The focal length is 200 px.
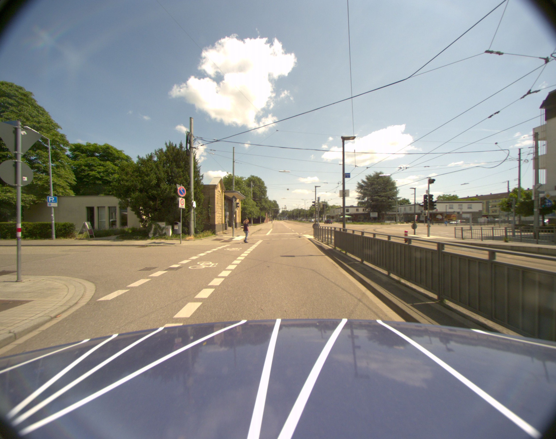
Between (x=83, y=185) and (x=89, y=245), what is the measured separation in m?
26.3

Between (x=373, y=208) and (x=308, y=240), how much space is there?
223ft

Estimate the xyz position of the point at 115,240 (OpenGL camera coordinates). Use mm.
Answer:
(-10823, -1244, -12909)

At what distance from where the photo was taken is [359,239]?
6044 millimetres

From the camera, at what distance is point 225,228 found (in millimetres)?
20097

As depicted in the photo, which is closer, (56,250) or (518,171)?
(56,250)

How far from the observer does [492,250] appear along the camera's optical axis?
26.6ft

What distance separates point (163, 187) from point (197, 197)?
7.92 feet

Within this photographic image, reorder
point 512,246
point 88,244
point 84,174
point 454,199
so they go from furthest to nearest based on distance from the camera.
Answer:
1. point 454,199
2. point 84,174
3. point 88,244
4. point 512,246

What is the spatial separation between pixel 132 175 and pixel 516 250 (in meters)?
20.4

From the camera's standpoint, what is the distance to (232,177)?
32.5m

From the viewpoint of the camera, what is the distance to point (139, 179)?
499 inches

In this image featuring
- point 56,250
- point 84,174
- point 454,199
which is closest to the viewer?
point 56,250

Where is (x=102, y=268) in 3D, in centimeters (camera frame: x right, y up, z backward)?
(-579, -154, -641)

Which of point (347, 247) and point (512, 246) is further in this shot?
point (512, 246)

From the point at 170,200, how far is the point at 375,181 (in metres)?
67.8

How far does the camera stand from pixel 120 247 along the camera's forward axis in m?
11.0

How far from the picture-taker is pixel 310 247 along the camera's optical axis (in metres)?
8.66

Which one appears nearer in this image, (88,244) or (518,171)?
(88,244)

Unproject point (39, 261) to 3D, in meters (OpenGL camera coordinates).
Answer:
(-8.84, -1.48, -7.22)

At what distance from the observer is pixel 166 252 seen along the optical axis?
9289mm

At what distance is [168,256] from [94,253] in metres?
3.81

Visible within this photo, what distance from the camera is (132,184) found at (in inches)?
494
